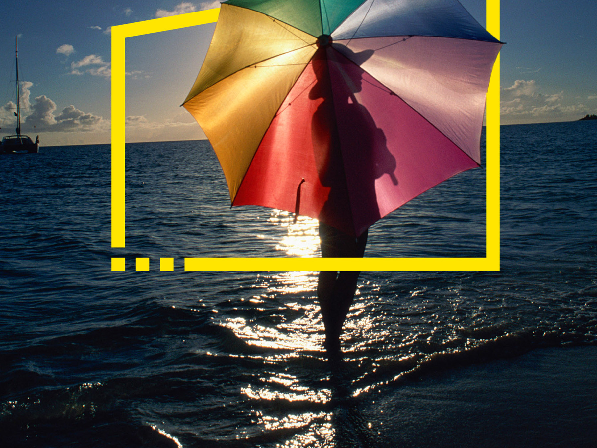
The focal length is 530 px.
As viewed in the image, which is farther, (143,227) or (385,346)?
(143,227)

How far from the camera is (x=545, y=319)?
6.82m

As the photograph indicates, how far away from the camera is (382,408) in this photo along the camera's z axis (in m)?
4.99

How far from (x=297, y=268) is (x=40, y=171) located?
2102 inches

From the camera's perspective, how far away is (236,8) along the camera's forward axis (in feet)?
11.3

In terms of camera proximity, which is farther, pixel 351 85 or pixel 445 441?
pixel 445 441

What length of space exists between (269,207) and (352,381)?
2742mm

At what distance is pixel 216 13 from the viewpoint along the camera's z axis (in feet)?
18.1

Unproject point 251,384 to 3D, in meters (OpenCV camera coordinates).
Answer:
(-0.47, 1.60, 5.67)

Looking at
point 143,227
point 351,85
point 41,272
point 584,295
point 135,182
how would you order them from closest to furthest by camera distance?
1. point 351,85
2. point 584,295
3. point 41,272
4. point 143,227
5. point 135,182

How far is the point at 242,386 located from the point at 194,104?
125 inches

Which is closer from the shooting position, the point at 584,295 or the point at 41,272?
the point at 584,295

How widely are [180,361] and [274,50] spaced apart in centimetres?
421

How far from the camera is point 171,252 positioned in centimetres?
1297

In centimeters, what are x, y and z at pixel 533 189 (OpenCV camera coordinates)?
(947, -145, 2112)

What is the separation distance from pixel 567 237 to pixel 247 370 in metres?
8.82

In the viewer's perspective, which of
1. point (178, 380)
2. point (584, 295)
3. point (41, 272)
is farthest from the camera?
point (41, 272)

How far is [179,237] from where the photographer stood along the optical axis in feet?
48.9

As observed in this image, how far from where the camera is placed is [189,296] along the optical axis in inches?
349

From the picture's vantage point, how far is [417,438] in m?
4.47

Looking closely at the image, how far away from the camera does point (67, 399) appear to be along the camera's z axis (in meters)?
5.49

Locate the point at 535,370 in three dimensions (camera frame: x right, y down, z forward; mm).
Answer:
(2418, 1458, 5568)

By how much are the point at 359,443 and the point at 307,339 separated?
93.1 inches
